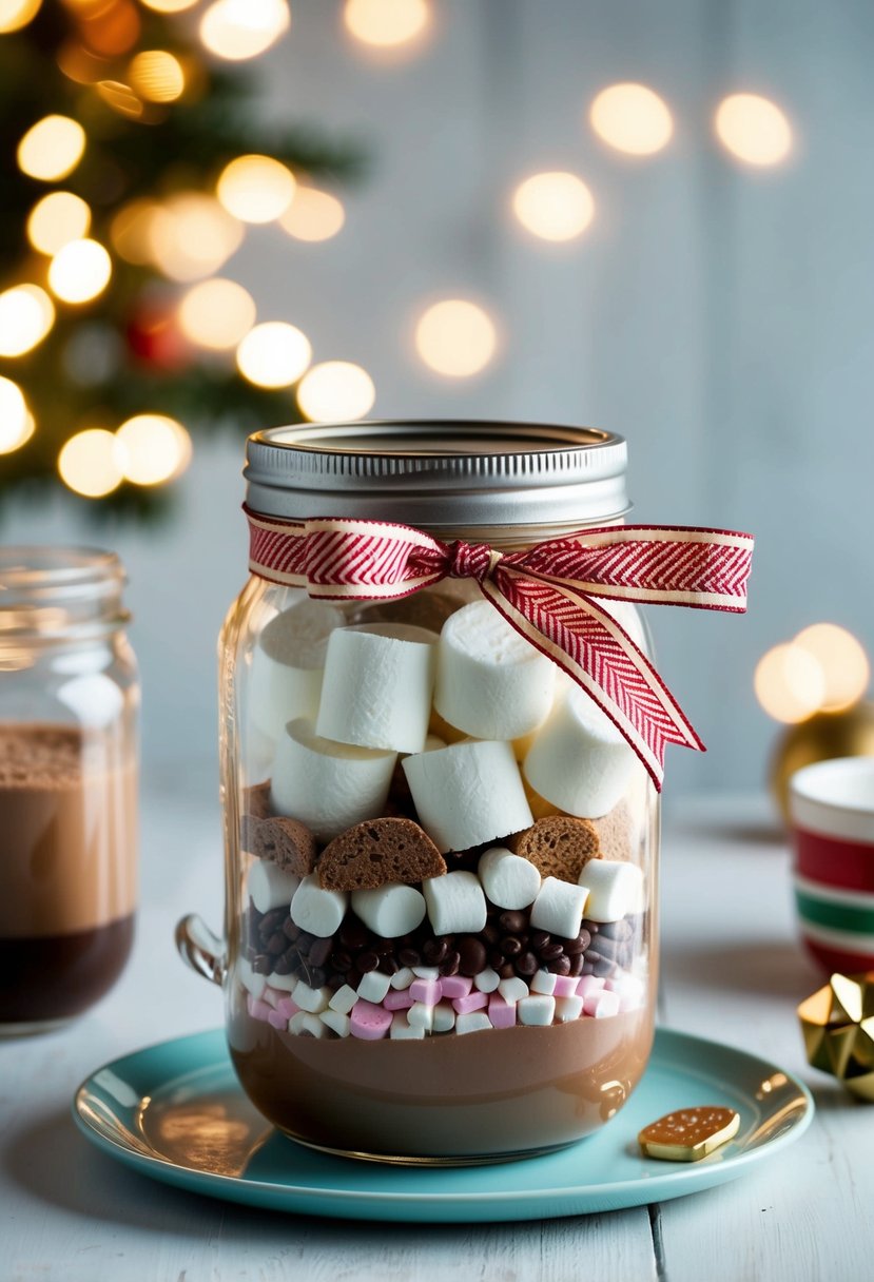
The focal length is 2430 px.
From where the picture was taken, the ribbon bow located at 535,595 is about 55cm away.
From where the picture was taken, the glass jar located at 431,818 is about 54cm away.
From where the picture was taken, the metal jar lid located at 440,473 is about 54cm away.
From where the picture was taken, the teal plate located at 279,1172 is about 57cm away.
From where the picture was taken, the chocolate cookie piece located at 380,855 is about 54cm away.
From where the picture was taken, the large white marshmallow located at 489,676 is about 54cm away.
